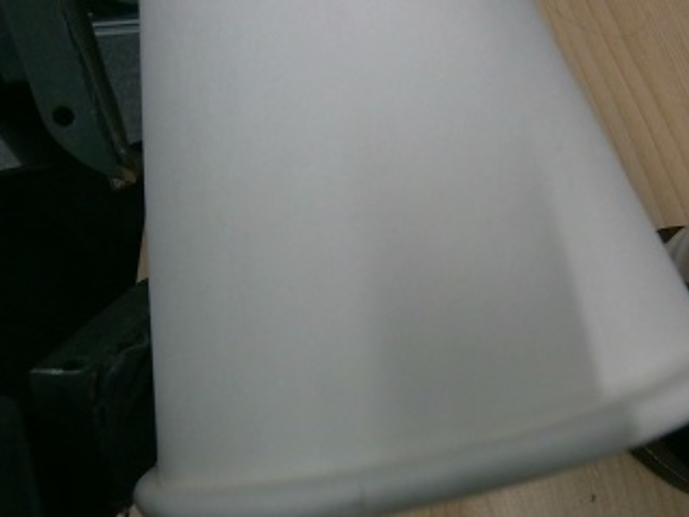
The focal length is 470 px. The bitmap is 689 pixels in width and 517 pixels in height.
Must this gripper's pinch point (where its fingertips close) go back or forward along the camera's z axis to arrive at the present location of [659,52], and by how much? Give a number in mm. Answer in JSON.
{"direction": "forward", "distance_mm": 138}

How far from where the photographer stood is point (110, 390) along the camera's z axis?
0.057 metres

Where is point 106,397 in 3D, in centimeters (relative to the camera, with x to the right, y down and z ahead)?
(-2.8, 1.7, 5.7)

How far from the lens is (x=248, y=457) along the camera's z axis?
0.160 ft

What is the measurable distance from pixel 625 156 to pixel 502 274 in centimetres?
21.7

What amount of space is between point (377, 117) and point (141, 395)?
46mm

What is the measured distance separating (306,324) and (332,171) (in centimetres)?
1.7

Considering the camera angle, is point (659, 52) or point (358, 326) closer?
point (358, 326)

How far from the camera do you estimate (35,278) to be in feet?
0.748

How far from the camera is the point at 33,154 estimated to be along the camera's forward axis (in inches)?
15.81

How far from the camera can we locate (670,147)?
222 millimetres

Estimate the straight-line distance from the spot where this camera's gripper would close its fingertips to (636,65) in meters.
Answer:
0.228

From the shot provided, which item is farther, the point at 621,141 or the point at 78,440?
the point at 621,141

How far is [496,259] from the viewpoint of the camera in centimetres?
5.0

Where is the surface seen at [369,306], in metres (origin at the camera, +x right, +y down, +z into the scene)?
(0.003, 0.005, 0.049)

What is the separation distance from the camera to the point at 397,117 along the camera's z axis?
0.054 meters

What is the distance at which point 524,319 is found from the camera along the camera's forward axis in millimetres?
49

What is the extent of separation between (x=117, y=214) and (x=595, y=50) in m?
0.291

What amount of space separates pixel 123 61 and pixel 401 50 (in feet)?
4.332

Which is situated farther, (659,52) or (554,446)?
(659,52)

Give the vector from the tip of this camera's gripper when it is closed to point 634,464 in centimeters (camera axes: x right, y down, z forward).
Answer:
(9.2, 6.9, 5.3)

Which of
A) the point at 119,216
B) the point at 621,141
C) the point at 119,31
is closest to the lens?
the point at 621,141

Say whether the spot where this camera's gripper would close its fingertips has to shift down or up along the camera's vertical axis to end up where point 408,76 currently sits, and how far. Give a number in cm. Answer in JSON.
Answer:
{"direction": "up", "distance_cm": 2.8}

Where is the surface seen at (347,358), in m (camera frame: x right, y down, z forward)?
(0.000, 0.010, 0.048)

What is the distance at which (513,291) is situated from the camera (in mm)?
49

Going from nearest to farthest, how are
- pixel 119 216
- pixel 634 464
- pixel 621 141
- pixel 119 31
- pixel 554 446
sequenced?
pixel 554 446
pixel 634 464
pixel 621 141
pixel 119 216
pixel 119 31

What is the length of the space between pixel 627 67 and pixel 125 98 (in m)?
1.112
